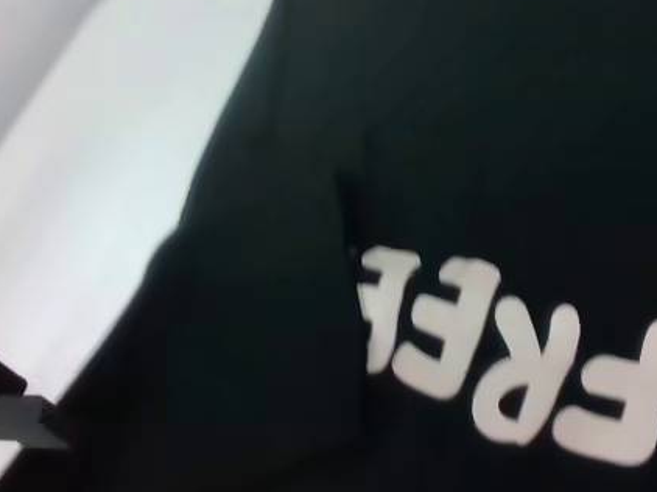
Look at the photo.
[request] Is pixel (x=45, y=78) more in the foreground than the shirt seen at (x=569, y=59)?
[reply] no
